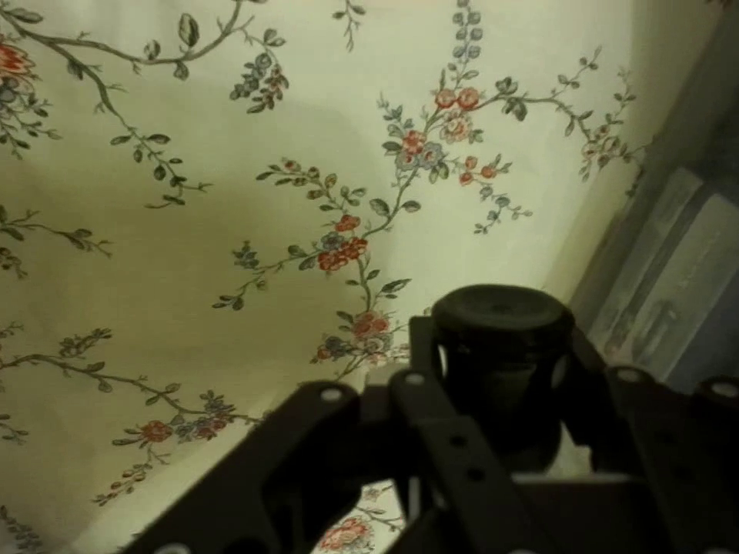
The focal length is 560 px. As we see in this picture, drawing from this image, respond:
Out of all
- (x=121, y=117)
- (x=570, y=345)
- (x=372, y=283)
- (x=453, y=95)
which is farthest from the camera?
(x=372, y=283)

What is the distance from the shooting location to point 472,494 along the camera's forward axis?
0.082 meters

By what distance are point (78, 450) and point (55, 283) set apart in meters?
0.096

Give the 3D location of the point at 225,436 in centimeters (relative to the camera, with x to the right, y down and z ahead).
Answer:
(-7.9, 8.8, 31.2)

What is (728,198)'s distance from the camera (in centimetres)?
25.3

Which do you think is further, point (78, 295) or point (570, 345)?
point (78, 295)

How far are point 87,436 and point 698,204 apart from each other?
0.318m

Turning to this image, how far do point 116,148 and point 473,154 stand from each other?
15.3cm

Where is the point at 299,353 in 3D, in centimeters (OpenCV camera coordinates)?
(-3.6, 4.0, 29.8)

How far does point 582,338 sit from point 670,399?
3.3cm

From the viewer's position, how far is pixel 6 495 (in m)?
0.291

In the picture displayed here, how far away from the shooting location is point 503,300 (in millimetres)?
154

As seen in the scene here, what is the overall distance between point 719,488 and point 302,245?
0.205 m

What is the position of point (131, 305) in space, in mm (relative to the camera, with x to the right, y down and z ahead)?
(-106, 13, 257)

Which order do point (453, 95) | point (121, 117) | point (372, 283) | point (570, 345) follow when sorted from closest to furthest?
point (570, 345), point (121, 117), point (453, 95), point (372, 283)

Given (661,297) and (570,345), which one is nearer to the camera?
(570,345)

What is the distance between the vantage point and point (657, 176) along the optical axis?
0.289 m

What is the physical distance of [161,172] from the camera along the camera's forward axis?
0.231m

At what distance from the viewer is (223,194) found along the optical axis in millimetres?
241

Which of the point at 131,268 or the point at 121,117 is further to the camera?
the point at 131,268

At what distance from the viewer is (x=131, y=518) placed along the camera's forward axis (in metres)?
0.323

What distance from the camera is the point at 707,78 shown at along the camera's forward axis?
0.883ft

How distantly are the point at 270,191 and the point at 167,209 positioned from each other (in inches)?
1.68
